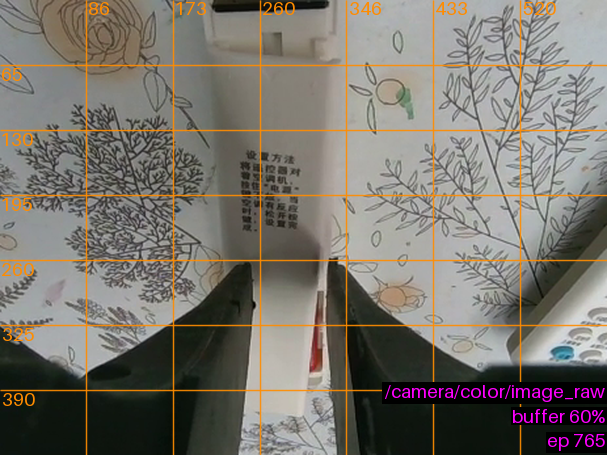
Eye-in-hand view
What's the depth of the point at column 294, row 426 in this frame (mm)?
272 millimeters
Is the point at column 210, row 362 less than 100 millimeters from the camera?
Yes
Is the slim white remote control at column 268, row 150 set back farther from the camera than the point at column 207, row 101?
No
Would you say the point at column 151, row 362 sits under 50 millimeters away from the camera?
No
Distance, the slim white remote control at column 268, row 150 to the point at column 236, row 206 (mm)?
20 millimeters
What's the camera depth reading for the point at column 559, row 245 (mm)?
189 millimeters
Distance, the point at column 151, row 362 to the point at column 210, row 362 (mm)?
9 millimeters
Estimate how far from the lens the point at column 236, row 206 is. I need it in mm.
134 millimeters
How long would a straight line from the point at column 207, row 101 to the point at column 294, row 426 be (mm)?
190 millimeters
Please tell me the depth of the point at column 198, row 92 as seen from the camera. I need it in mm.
142 millimeters
